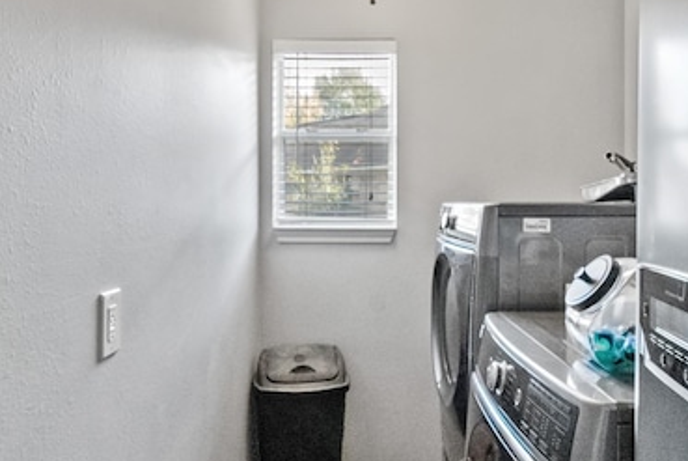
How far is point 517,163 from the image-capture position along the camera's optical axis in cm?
318

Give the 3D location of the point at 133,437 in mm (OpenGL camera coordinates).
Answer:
(-452, -444, -1459)

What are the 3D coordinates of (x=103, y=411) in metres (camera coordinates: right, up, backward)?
(-0.46, -0.34, -1.29)

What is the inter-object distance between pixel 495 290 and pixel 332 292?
131 centimetres

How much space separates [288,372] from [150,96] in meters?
1.74

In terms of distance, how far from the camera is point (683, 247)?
0.82m

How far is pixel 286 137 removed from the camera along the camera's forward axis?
3.22 meters

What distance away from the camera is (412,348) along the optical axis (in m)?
3.23

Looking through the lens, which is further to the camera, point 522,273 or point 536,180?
point 536,180

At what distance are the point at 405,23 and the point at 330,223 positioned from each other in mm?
1020

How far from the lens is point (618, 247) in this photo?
2061 millimetres

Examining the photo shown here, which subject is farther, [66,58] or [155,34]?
[155,34]

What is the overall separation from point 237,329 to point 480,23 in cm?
182

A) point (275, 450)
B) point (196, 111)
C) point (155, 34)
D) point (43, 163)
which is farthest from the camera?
point (275, 450)

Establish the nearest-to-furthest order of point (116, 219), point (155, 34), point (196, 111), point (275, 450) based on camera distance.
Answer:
1. point (116, 219)
2. point (155, 34)
3. point (196, 111)
4. point (275, 450)

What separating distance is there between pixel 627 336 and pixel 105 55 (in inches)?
45.7

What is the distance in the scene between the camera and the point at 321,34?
3.19 m

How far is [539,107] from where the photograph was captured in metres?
3.17

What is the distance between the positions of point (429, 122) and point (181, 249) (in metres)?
1.70

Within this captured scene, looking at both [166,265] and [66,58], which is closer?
[66,58]

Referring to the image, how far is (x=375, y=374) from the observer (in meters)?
3.25

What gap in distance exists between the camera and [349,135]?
3220mm

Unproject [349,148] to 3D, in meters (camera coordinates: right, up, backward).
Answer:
(0.03, 0.40, -3.23)
